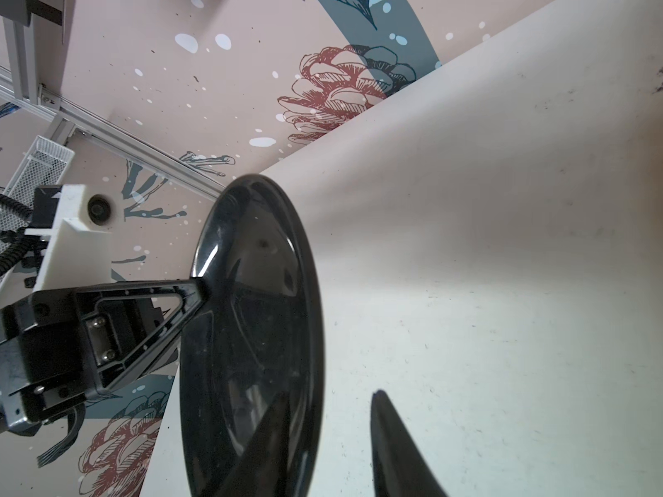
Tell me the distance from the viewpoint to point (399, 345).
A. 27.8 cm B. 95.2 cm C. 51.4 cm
A
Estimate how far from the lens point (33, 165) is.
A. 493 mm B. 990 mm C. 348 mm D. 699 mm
A
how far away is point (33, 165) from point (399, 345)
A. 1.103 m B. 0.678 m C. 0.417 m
B
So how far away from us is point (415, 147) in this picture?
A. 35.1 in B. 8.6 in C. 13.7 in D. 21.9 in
C
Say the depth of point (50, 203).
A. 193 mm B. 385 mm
A
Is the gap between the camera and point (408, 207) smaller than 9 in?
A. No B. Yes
A
